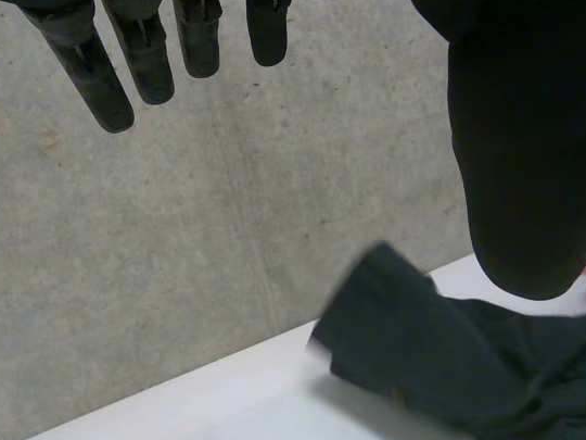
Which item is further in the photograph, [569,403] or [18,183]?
[18,183]

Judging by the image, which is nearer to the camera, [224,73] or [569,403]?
[569,403]

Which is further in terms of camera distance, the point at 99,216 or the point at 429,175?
the point at 429,175

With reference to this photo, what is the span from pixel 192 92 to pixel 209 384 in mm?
458

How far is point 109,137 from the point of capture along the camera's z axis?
0.628 metres

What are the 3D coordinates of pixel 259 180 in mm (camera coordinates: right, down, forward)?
(-57, -66, 725)

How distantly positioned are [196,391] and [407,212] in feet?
1.659

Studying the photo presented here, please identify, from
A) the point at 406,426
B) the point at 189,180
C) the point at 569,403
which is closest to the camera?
the point at 569,403

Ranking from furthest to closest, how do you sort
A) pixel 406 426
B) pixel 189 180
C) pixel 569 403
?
pixel 189 180, pixel 406 426, pixel 569 403

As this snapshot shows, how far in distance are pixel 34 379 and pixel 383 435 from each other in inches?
20.01

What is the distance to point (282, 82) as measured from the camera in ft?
2.377

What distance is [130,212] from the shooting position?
0.650 meters

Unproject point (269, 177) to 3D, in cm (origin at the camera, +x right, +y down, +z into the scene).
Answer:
(-4.0, -7.2, 73.1)

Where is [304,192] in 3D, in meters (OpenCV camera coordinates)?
(0.020, -0.048, 0.757)

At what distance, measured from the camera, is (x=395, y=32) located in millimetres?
798

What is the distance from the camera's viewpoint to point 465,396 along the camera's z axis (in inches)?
15.15

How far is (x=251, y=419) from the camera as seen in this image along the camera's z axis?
558 millimetres

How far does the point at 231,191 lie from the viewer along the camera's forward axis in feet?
2.321

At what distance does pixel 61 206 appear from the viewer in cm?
61.2

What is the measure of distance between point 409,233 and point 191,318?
1.472ft

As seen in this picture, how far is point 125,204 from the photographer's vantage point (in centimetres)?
64.6

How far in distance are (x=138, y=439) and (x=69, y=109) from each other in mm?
476

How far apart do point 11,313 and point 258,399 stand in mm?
378
